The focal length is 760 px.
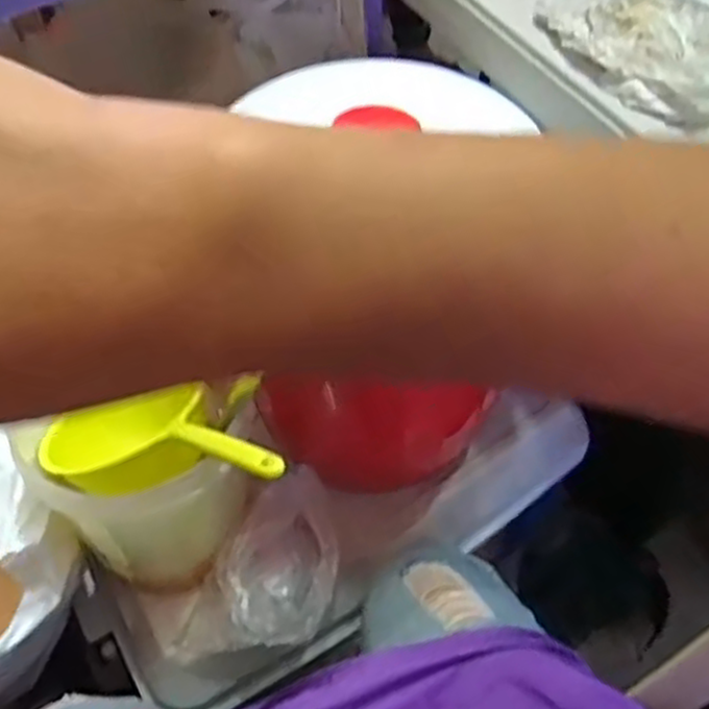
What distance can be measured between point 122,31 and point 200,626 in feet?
1.97

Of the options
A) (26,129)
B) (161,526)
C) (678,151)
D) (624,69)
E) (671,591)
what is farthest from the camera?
(671,591)

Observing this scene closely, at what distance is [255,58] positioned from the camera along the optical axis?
0.70m

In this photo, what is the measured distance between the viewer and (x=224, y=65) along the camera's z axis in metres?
0.70

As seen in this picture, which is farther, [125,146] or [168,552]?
[168,552]

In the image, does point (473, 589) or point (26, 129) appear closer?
point (26, 129)

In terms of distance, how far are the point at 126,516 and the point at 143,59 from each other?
1.699 feet

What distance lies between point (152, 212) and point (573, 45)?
48.8cm

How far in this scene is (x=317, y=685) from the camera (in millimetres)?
521

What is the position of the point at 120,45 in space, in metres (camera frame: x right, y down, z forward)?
(-0.253, -0.335, 0.808)

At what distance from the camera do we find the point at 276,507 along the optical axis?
0.67 metres

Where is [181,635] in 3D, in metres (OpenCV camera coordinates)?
(-0.139, 0.226, 0.635)

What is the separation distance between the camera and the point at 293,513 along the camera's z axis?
0.67m

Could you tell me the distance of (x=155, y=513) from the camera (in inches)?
22.14

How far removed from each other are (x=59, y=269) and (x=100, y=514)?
0.45 meters

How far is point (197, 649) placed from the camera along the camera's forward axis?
2.074 ft

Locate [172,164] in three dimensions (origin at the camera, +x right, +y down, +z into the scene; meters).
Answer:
(-0.030, -0.032, 0.125)

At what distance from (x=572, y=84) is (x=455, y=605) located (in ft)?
1.26

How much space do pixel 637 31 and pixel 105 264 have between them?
1.786 ft

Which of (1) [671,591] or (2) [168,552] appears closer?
(2) [168,552]

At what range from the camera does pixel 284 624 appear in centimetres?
59.5

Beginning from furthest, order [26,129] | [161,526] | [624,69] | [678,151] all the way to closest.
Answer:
[161,526]
[624,69]
[678,151]
[26,129]

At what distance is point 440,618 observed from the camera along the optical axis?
1.836ft
